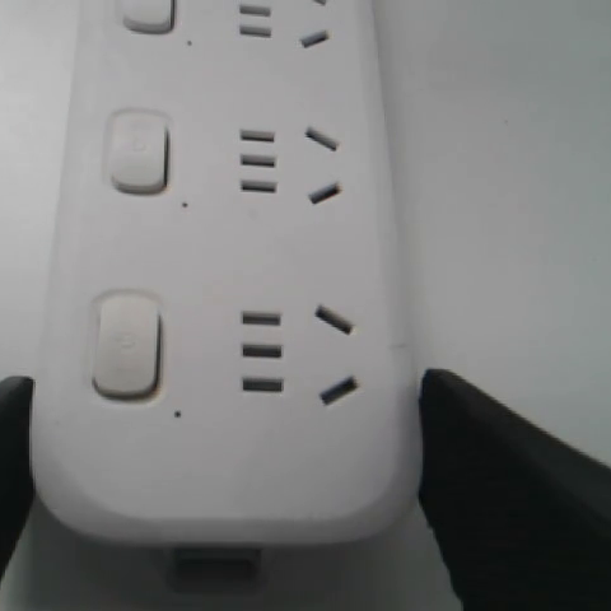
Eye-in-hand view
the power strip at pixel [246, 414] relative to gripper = Right 0.3 centimetres, up 1.1 centimetres, back 0.8 centimetres.
